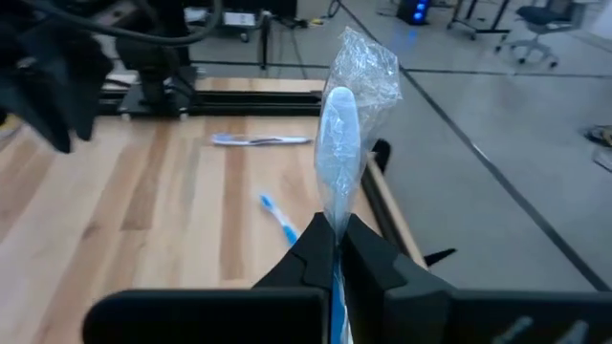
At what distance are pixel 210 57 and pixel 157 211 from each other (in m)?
2.744

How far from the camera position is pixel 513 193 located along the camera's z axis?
1.871 metres

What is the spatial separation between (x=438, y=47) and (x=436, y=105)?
5.221 feet

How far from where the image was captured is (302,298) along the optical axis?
3.5 cm

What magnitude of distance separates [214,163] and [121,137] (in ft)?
0.608

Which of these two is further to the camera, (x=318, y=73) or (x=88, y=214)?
(x=318, y=73)

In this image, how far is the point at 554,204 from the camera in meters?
1.853

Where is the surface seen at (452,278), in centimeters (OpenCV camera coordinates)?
(65.8, 47.6, 138.6)

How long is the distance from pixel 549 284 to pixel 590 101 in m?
2.629

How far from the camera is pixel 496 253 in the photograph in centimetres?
151.8

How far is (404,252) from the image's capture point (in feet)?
1.360

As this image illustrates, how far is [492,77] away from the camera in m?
3.273

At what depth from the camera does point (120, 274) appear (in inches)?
14.34

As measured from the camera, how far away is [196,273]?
14.84 inches

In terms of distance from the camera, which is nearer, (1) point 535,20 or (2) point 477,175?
(2) point 477,175

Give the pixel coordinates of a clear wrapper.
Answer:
(337,124)

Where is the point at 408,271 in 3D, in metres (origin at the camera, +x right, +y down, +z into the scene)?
(0.021, 0.021, 0.065)

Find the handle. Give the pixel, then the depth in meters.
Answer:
(334, 225), 0.092 meters

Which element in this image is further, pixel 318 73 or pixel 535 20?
pixel 535 20
